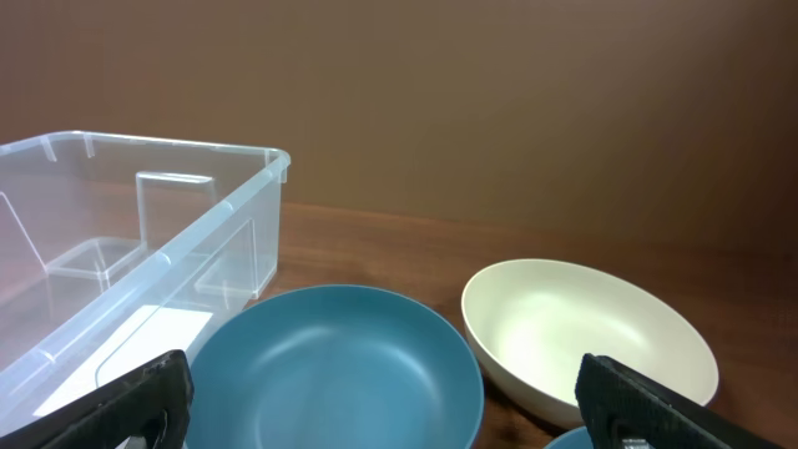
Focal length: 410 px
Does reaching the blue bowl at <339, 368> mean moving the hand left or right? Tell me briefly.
Left, that's it.
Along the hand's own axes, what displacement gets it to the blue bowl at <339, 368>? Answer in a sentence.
Go 47 mm to the left, 176 mm down and 181 mm forward.
